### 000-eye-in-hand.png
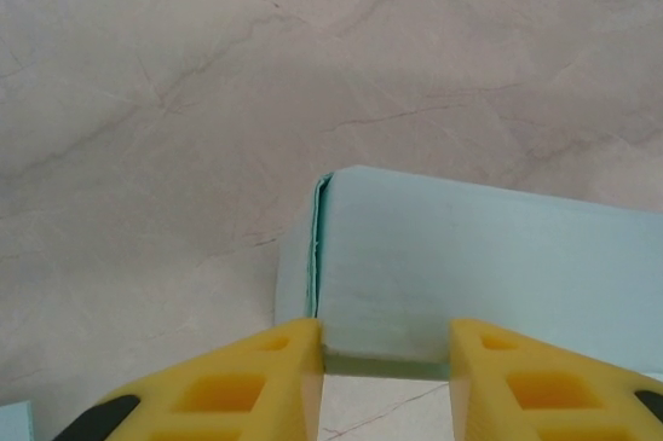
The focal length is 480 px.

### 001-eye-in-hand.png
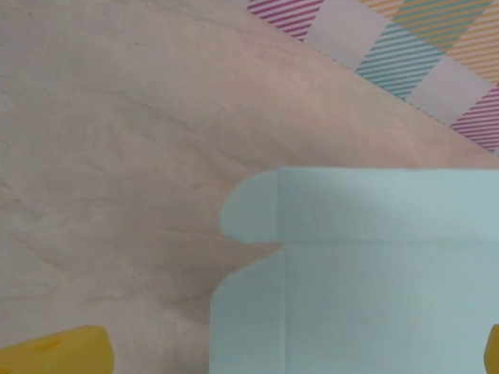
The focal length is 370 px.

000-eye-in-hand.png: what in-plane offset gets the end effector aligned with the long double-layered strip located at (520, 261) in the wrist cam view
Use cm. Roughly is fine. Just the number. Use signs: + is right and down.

(+3, -1)

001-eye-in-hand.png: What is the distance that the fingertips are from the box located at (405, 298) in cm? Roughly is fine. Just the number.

13

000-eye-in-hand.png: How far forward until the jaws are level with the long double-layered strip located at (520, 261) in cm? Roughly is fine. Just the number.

2

